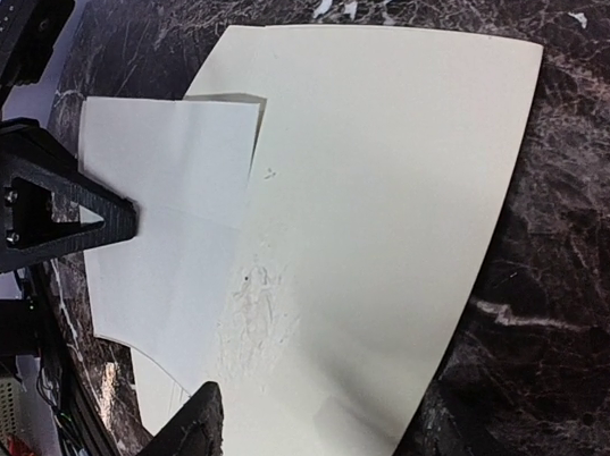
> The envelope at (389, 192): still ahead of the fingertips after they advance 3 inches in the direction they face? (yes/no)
No.
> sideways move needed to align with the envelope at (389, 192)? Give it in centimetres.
Right by 1.8 centimetres.
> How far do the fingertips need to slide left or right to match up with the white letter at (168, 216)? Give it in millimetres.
Left by 69 millimetres.
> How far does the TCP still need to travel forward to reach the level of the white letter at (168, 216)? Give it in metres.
0.084 metres.
